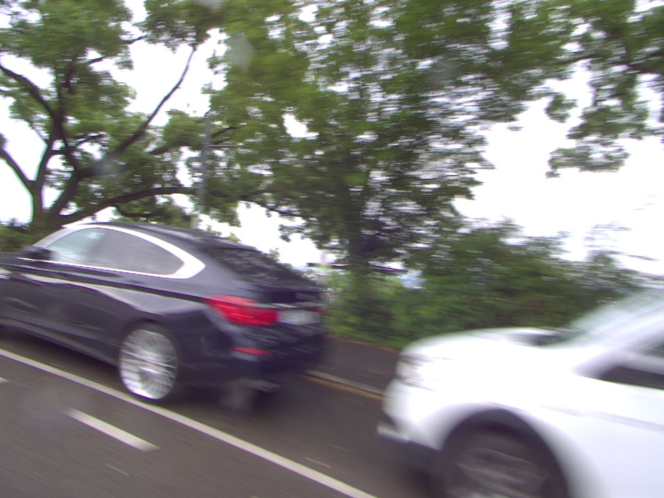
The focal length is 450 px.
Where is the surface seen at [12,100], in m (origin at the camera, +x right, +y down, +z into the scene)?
(-10.62, -4.73, 14.78)

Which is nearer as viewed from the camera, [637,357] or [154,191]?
[637,357]

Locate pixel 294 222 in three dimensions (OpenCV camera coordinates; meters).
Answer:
(-1.49, -1.03, 17.76)

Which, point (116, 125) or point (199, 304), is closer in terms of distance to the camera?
point (199, 304)

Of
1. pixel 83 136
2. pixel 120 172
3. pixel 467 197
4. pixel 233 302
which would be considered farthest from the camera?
pixel 83 136

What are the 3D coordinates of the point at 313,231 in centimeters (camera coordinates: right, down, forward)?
(-82, -70, 1936)

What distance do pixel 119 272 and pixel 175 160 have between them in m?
15.0

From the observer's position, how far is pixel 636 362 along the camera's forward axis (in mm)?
2134

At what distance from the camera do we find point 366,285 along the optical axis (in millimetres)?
8447

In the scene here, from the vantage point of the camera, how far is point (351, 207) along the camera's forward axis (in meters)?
7.98

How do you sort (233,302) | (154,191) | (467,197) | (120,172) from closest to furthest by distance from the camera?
(233,302) < (467,197) < (120,172) < (154,191)

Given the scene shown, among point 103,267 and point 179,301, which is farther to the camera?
point 103,267

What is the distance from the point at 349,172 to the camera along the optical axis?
8181 millimetres

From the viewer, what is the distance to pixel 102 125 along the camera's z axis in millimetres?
15947

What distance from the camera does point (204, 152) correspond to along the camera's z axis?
12.4 m

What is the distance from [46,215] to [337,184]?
10705 millimetres

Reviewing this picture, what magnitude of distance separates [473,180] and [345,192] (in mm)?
2896

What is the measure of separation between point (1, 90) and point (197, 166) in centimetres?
785

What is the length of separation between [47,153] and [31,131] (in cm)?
474

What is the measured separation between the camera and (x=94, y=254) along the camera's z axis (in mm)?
4614

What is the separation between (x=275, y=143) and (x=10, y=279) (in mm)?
4855

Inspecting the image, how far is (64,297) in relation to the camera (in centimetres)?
450

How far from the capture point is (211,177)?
14.4 meters
